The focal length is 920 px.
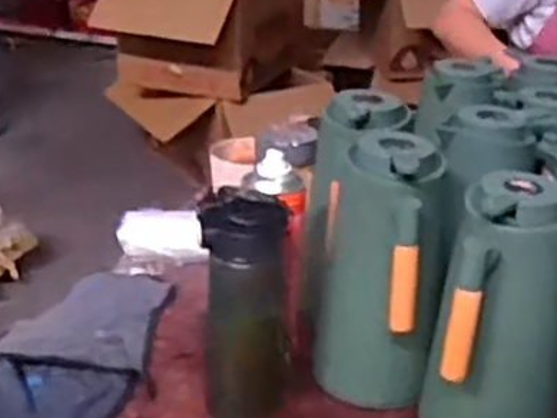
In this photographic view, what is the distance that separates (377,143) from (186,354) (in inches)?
12.12

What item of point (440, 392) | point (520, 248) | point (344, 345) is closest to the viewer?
point (520, 248)

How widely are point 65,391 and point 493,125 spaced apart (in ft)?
1.67

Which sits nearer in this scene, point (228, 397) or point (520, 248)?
point (520, 248)

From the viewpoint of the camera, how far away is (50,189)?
275.3cm

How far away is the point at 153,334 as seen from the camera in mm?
1028

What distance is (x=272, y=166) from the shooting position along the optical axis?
913mm

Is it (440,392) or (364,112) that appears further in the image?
(364,112)

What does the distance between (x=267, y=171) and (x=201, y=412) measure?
240 mm

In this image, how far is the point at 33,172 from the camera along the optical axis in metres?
2.69

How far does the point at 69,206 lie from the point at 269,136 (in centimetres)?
179.2

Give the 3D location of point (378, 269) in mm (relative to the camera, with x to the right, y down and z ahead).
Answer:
(95, 58, 872)

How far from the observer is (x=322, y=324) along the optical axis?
97.0cm

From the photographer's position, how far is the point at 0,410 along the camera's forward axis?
35.09 inches

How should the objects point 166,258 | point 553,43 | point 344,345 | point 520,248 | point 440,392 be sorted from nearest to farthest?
1. point 520,248
2. point 440,392
3. point 344,345
4. point 166,258
5. point 553,43

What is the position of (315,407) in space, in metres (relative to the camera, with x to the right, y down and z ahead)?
(0.037, 0.193, 0.906)

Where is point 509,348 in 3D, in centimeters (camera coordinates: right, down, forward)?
(20.3, 12.3, 80.3)

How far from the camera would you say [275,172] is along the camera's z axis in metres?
0.91

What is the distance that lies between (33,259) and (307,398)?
6.067 ft

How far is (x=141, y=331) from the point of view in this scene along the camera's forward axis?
103.2 cm

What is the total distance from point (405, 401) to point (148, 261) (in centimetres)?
42.0

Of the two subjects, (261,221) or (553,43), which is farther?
(553,43)

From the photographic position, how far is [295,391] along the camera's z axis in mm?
915
